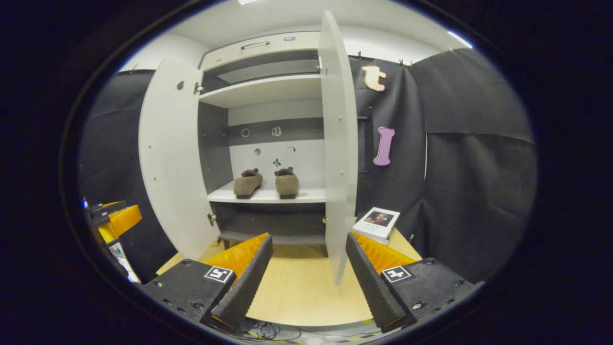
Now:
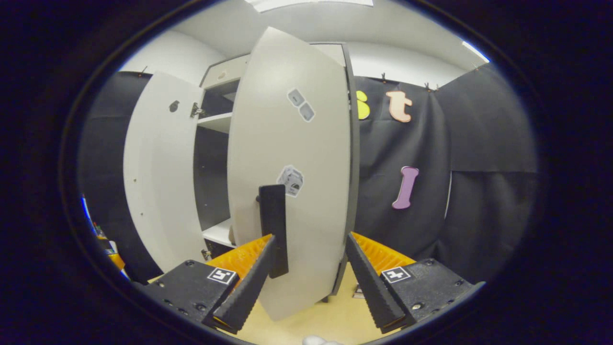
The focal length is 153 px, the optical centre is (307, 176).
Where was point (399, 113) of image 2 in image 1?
[373, 84]
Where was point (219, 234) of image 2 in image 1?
[224, 194]
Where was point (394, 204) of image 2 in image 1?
[375, 161]
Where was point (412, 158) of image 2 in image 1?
[388, 121]
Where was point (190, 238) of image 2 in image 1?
[196, 203]
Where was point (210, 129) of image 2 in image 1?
[208, 103]
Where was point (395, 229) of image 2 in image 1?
[379, 185]
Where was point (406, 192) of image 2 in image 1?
[385, 150]
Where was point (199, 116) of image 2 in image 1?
[200, 92]
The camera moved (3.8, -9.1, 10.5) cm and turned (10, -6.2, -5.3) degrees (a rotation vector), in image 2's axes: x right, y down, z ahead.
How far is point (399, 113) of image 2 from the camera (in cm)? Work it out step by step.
Match in image 1: (373, 84)
Lens distortion: too large to triangulate
Estimated depth ~ 80.1 cm
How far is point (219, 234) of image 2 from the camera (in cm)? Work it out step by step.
Match in image 1: (224, 194)
Lens distortion: too large to triangulate
Estimated depth ~ 45.5 cm
